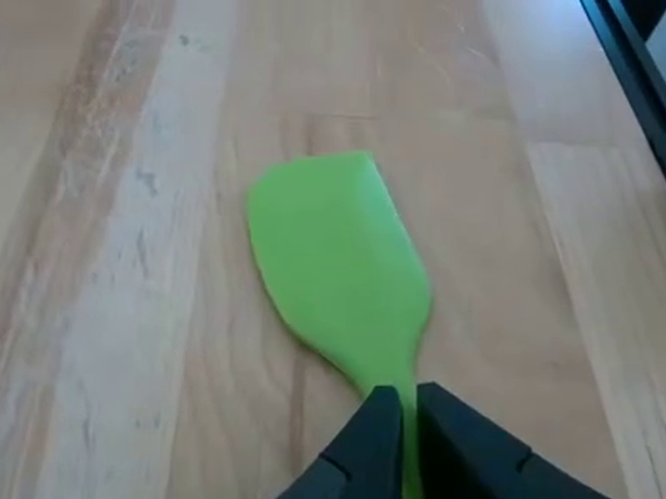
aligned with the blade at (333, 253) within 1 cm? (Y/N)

N

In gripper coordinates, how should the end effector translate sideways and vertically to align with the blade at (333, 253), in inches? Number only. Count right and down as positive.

-0.6, -0.9

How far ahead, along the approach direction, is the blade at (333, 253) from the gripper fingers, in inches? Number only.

1.1

